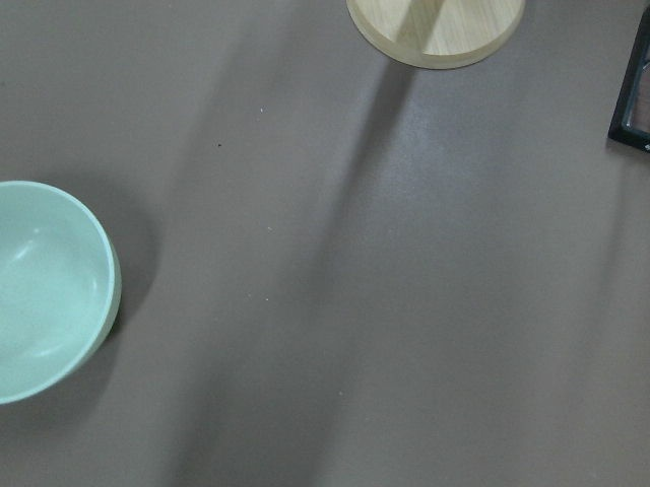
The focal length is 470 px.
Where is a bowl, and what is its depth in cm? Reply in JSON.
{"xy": [59, 268], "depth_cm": 33.7}
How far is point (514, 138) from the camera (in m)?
0.370
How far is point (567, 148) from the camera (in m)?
0.369
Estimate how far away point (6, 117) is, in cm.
37.0
